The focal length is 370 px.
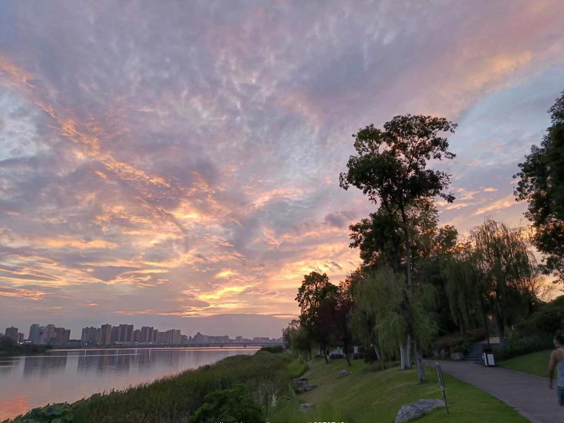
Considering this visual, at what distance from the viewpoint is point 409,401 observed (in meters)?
15.2

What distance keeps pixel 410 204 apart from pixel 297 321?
47.2m

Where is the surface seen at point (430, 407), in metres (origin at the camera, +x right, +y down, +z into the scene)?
(4.96, 6.54, 12.50)

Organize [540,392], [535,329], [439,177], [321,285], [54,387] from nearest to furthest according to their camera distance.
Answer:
[540,392] → [439,177] → [535,329] → [54,387] → [321,285]

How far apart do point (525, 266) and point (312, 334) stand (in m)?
29.9

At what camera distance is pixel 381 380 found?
2324 cm

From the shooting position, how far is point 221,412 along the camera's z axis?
12168mm

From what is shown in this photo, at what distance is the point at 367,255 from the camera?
3575cm

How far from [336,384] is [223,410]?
21.2m

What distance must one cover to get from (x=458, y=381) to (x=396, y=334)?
3906 millimetres

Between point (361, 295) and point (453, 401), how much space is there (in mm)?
15849

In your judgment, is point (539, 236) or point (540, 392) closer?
point (540, 392)

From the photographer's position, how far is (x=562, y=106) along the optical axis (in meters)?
23.0

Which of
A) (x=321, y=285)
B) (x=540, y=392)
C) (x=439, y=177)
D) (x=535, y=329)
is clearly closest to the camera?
(x=540, y=392)

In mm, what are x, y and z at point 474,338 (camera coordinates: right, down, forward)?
(19633, 12961, 38334)

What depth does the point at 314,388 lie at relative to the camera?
34854 millimetres

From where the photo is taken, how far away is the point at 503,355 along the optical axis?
90.2 ft

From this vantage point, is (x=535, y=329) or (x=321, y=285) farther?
(x=321, y=285)

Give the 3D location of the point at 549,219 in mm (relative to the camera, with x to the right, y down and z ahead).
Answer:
(20309, 597, 28600)

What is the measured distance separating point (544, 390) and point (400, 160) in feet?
42.3

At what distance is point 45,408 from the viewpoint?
57.3 feet

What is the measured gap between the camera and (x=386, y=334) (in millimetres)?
21436

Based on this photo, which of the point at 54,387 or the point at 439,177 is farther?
the point at 54,387
